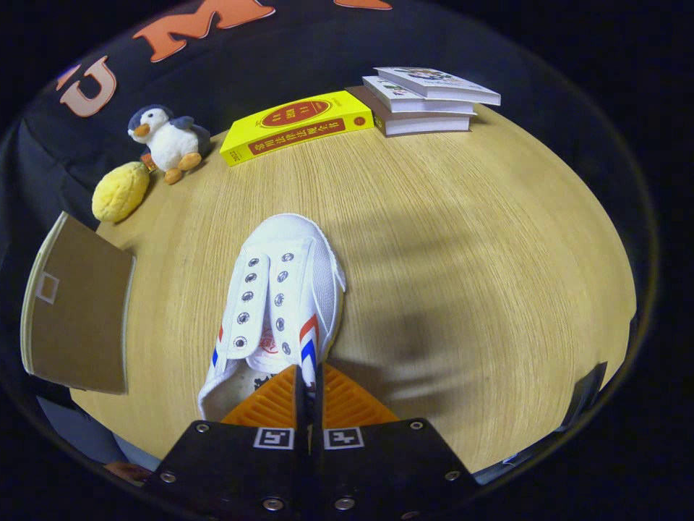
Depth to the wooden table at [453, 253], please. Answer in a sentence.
The camera is 20.7 cm from the wooden table at [453, 253].
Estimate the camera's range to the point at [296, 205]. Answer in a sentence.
I'd estimate 26.8 cm.
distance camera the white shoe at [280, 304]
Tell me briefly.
Depth: 15.2 cm.
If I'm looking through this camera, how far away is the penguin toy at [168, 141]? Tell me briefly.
30.8 cm from the camera.
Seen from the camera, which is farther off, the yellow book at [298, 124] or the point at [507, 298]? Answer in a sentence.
The farther one is the yellow book at [298, 124].
